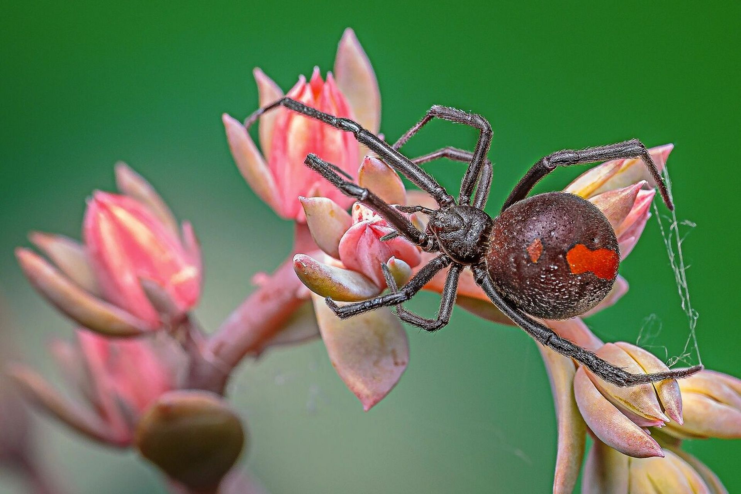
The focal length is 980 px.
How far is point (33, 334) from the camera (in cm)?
6.7
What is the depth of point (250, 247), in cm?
6.9
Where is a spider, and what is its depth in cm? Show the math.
Position in the image: (504, 245)
Edge pixels: (256, 112), (700, 367)
Span in pixels = sqrt((700 - 256)^2 + (367 - 112)^2) = 512 px
True span ≈ 2.5 cm
Depth = focal length * true span / span in pixels = 980 * 2.5 / 512 = 4.8 cm
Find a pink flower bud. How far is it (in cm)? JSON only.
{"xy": [105, 383], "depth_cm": 5.5}
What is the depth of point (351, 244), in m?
0.042
